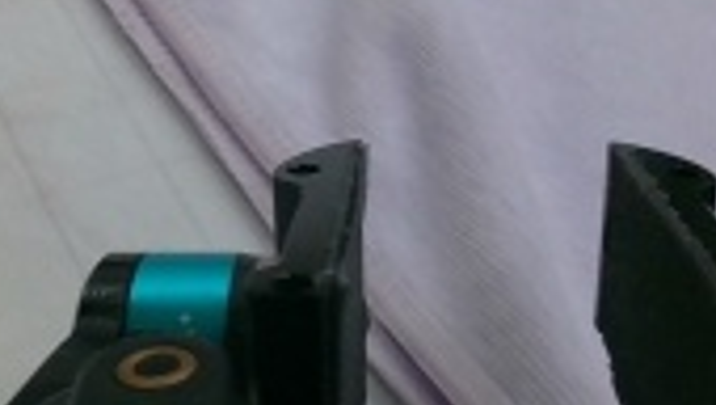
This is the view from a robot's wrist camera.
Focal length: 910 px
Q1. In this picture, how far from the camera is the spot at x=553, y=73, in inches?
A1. 8 in

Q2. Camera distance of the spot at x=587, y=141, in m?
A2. 0.19 m

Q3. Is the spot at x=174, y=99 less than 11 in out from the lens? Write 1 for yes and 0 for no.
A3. 1

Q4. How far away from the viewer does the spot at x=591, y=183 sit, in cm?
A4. 18 cm

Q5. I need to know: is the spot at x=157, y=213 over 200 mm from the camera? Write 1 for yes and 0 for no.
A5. 0

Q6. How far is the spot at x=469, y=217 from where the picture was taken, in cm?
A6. 17 cm

